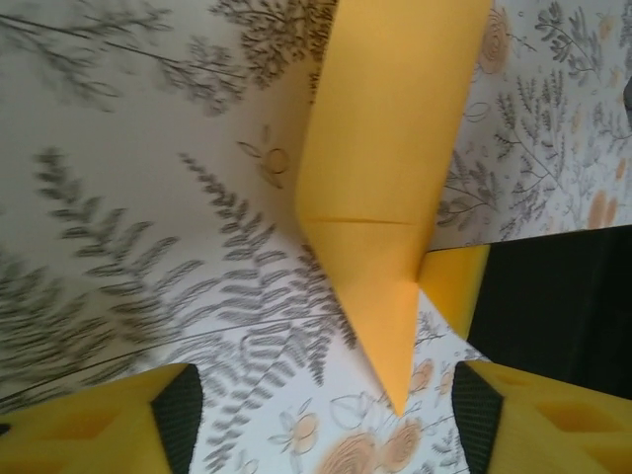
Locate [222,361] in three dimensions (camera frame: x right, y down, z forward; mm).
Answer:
(-29, 38, 117)

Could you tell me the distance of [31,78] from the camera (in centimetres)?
7.5

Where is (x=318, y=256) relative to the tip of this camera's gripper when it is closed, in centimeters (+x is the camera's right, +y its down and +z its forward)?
(-0.2, -2.8, 3.0)

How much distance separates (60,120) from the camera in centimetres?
7.9

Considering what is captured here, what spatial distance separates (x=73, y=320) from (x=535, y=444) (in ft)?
0.318

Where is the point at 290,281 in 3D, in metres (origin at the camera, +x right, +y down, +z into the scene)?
(-0.009, 0.015, 0.127)

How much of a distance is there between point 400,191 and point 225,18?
0.081 metres

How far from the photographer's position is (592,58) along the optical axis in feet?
0.810

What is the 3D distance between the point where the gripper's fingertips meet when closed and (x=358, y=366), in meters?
0.070

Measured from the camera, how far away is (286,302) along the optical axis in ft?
0.420

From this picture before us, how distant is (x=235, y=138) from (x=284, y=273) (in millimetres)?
45

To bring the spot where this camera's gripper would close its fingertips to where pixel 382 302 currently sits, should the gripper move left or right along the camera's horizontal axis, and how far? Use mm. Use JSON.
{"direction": "right", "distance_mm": 23}

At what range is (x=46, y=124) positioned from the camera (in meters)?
0.078

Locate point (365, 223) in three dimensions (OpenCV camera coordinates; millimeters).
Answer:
(16, -5, 132)

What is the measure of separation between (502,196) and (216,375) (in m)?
0.171

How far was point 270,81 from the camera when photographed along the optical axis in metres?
0.107

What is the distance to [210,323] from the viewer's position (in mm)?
112

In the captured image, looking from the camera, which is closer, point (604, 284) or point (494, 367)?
point (494, 367)

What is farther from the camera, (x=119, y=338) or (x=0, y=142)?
(x=119, y=338)

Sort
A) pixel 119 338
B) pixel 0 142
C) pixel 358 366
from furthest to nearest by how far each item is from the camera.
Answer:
pixel 358 366 → pixel 119 338 → pixel 0 142

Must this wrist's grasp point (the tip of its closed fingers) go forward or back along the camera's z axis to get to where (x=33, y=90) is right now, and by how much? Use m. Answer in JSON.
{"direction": "back", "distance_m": 0.018}

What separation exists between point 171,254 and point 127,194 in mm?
19

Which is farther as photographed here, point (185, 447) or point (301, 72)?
point (301, 72)

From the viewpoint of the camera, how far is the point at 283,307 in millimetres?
128

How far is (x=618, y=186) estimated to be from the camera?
0.341m

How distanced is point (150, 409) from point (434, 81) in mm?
140

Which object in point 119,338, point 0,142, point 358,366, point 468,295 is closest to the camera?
point 0,142
